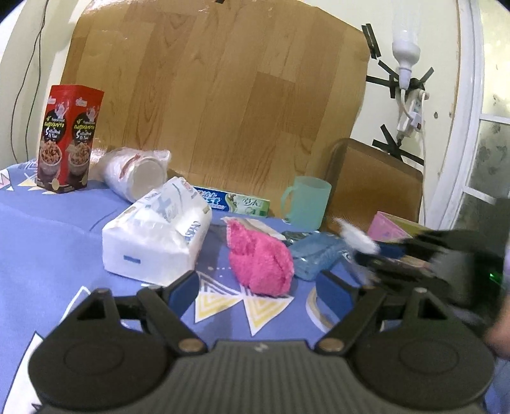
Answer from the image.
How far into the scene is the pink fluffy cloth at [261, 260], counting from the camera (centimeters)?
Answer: Roughly 22.3 centimeters
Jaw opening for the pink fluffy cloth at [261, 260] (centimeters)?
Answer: Roughly 6.8 centimeters
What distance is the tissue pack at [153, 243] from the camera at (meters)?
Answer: Roughly 0.181 meters
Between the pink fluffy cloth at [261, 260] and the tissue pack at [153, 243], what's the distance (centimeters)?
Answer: Roughly 10.0 centimeters
